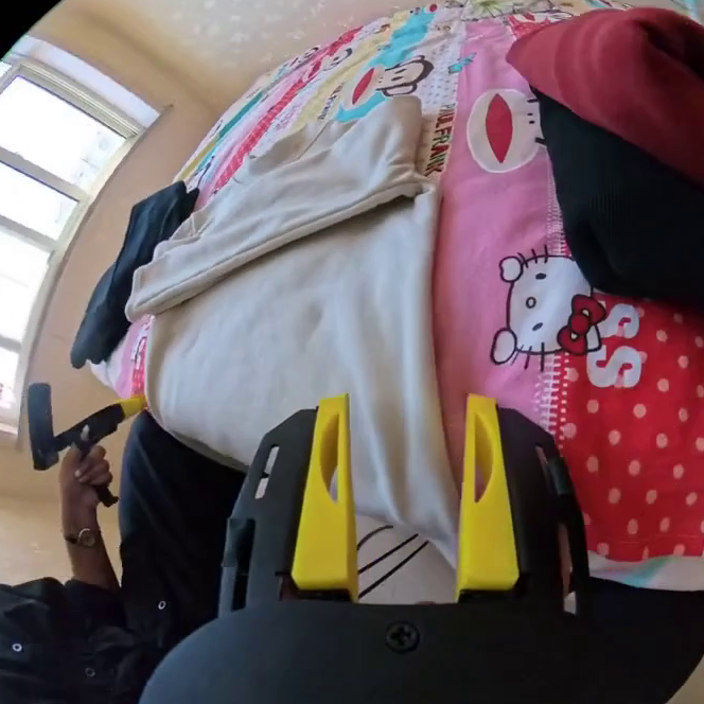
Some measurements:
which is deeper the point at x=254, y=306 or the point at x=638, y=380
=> point at x=254, y=306
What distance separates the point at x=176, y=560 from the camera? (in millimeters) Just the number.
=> 320
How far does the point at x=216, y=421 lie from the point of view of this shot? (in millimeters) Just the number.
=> 283
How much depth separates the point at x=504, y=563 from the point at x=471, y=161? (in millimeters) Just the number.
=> 201
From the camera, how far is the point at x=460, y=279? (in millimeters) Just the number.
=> 198
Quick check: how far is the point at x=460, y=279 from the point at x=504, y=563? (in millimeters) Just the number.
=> 184
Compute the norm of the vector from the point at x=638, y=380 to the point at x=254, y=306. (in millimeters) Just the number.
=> 320
